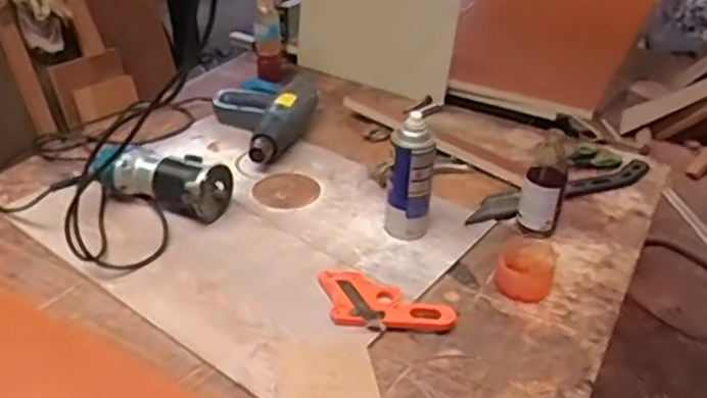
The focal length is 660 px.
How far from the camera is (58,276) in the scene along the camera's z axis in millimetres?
880

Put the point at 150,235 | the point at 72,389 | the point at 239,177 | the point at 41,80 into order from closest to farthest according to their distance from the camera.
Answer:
1. the point at 72,389
2. the point at 150,235
3. the point at 239,177
4. the point at 41,80

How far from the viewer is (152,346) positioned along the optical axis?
80.3 cm

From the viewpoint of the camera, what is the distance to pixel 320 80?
4.955 ft

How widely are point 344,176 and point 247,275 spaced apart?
30.0 centimetres

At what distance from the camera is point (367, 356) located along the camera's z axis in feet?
2.57

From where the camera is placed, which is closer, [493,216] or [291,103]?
[493,216]

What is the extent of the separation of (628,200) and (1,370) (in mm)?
954

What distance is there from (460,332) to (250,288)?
0.925 feet

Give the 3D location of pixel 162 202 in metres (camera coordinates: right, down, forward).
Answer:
(-0.292, 0.005, 1.008)

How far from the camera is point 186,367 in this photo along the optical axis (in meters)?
0.78

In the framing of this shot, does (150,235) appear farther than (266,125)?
No

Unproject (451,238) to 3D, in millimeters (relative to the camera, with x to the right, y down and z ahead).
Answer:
(148, 60, 998)

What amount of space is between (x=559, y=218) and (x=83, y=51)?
1812 millimetres

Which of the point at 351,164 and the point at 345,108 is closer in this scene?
the point at 351,164

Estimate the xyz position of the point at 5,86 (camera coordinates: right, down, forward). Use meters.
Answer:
(-1.088, -0.353, 2.055)

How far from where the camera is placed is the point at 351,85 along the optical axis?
1.53 m

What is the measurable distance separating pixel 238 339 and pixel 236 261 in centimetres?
15.2

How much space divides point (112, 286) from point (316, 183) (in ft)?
1.23

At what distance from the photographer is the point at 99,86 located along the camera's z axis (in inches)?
88.64

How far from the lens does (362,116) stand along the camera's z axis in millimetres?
1321

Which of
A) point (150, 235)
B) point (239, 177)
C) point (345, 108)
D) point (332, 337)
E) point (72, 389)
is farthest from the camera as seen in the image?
point (345, 108)

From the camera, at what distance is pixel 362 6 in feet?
4.67
